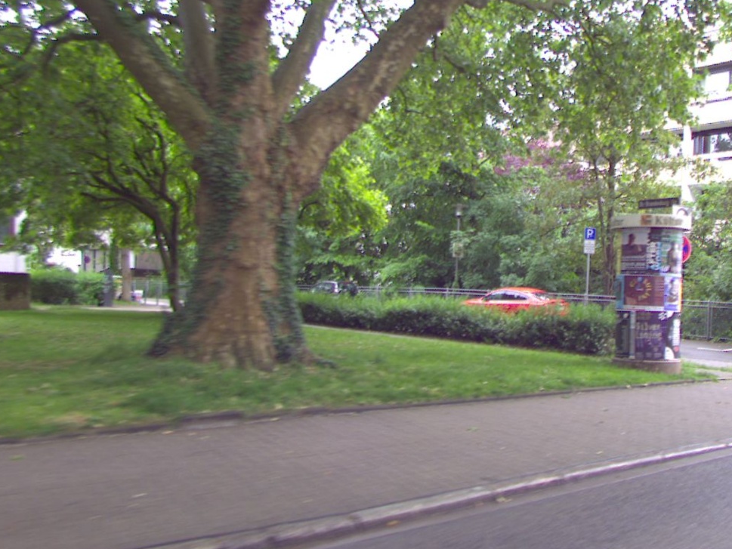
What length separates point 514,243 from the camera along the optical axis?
32.0 meters

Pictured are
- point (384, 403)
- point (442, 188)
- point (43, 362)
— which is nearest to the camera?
point (384, 403)

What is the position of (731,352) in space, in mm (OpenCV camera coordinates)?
(9315, 1886, 18117)

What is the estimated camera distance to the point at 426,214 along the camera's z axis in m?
37.0

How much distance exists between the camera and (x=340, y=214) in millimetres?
27333

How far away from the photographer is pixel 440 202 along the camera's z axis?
1446 inches

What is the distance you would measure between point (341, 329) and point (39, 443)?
588 inches

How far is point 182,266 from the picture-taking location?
35.9 ft

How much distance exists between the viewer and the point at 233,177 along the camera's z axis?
9.73m

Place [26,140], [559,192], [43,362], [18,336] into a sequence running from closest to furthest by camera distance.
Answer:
[43,362] < [18,336] < [26,140] < [559,192]

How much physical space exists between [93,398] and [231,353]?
6.81 ft

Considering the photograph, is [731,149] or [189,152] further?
[731,149]

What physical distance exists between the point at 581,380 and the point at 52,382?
7095mm

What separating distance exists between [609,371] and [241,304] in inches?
239

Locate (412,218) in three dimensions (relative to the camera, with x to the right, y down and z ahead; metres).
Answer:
(2.32, -2.59, 36.37)

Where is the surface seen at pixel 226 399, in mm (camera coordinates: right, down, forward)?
(-1442, 1271, 8064)

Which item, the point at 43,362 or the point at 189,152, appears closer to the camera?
the point at 189,152

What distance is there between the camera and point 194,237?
33.2 ft

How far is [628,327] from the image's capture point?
13.3 metres

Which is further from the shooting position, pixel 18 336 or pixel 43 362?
pixel 18 336

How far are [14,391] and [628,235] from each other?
10.1 m

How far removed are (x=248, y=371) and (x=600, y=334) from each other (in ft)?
34.1

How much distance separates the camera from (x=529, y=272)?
2855 centimetres
